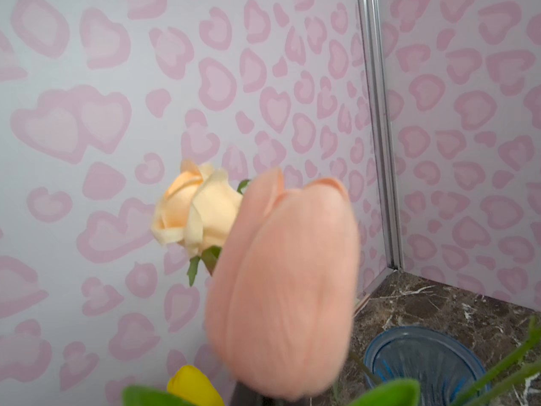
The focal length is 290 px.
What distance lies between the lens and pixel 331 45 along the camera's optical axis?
582 mm

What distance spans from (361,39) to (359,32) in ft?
0.054

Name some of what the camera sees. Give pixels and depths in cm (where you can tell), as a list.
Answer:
- yellow tulip (198,389): 19.1 cm
- pink tulip (283,284)

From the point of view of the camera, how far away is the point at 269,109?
50.0 centimetres

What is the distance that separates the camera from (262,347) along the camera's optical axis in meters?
0.072

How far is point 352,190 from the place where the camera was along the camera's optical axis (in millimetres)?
671

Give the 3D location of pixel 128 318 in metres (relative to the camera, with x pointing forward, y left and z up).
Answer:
(0.378, 0.187, -0.142)

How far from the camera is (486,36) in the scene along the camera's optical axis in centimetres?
51.1

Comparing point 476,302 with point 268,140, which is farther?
point 476,302

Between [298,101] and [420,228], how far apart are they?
455mm

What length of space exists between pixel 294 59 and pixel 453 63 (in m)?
0.316

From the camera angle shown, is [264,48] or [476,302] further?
[476,302]

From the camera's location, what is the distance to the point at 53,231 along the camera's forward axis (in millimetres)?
320

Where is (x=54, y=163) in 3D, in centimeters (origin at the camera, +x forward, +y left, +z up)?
(31.6, 24.1, 4.2)

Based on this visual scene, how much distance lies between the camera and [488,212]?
0.615m

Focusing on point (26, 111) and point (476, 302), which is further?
point (476, 302)

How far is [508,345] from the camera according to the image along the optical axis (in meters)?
0.505

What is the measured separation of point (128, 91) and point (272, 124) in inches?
9.30
